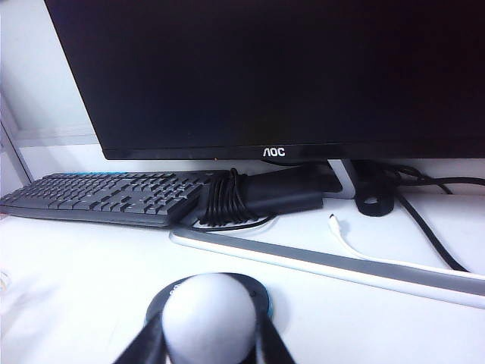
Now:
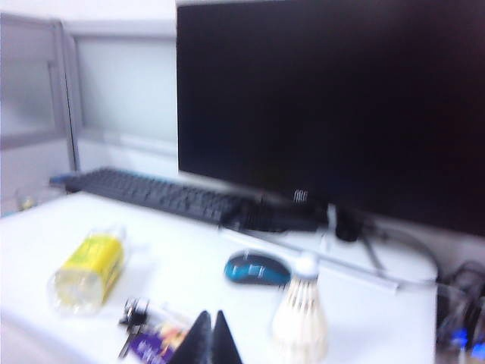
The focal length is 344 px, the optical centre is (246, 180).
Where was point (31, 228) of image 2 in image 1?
out of view
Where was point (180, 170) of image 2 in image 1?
[109, 159]
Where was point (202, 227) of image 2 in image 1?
[148, 238]
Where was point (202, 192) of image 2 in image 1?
[156, 181]
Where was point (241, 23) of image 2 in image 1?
out of view
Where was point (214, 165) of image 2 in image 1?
[141, 139]
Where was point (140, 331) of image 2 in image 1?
out of view
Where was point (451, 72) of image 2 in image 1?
out of view
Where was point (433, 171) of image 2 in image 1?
out of view
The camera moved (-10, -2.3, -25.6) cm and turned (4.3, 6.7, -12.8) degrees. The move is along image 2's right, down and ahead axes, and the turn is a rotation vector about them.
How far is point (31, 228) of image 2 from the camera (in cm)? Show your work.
In image 1: out of view, so can't triangulate
Estimated depth ≈ 62.7 cm
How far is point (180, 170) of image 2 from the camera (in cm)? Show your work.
In image 1: (109, 159)
Lens distortion: small
With the camera's turn undone = (109, 159) rotated by (-4.3, -6.7, 12.8) degrees = (67, 148)
Shift in x = 67 − 180 = -113 px
Pixels from centre = 67 − 246 = -179 px
Depth = (focal length × move right − pixels from centre × move ahead) ÷ shift = (344 × (-10) − (-179) × (-25.6)) ÷ (-113) = (-3440 − 4582.4) ÷ (-113) = -8022.4 ÷ (-113) = 71.0 cm
